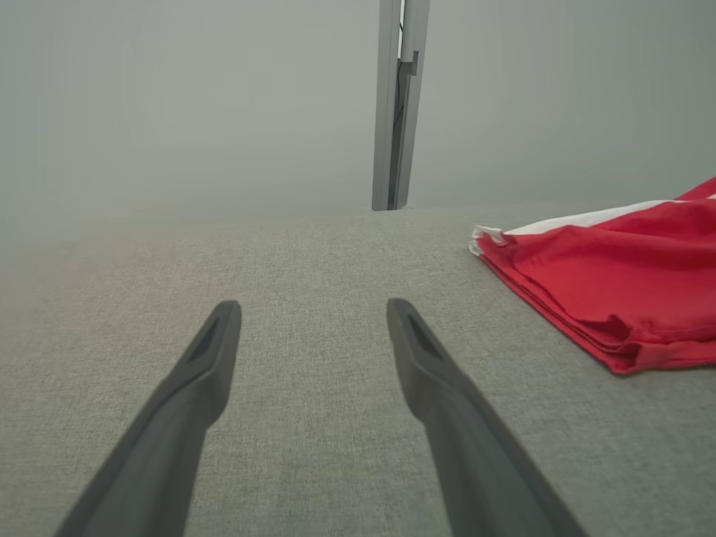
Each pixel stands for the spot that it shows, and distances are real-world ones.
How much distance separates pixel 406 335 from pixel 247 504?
11.7cm

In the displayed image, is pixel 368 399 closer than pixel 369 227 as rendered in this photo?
Yes

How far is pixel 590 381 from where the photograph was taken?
0.206m

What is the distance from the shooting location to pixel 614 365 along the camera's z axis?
0.687ft

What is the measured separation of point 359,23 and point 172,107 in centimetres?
31.5

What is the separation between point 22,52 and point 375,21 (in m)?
0.526

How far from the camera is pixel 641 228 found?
0.284 meters

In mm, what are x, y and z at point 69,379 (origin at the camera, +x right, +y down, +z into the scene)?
(-169, 66, 199)

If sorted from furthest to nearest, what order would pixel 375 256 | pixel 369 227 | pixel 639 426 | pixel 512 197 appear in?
pixel 512 197 > pixel 369 227 > pixel 375 256 > pixel 639 426

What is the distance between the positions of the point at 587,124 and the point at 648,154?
0.148 m

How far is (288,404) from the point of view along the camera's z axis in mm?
189

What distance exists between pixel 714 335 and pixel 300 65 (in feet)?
1.845

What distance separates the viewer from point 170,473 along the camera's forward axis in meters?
0.059

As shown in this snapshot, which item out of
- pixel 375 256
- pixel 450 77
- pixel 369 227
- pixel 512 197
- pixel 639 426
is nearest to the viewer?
pixel 639 426

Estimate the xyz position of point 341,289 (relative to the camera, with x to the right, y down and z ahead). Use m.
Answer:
(-0.012, 0.016, 0.271)

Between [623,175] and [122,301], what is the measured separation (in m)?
0.852

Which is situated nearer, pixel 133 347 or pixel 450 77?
pixel 133 347

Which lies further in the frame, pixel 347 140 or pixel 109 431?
pixel 347 140

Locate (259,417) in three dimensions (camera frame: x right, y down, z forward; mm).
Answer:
(-49, 75, 182)

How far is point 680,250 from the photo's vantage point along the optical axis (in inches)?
9.69

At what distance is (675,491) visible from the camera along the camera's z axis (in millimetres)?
163

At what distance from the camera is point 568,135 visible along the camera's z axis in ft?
2.228

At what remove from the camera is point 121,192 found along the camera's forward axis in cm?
61.5
